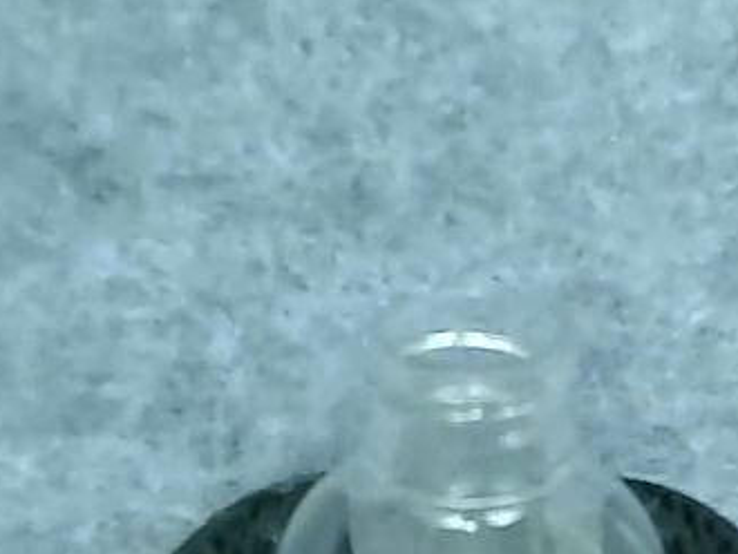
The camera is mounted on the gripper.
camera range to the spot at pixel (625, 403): 0.121 meters.
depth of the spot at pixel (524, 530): 0.114 meters.
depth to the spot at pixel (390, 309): 0.120 meters.
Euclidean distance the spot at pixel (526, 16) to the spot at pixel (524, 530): 0.058 meters.
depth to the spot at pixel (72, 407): 0.127 meters.
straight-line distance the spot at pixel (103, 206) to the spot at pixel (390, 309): 0.034 meters.
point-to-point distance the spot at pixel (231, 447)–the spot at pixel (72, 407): 0.019 meters.
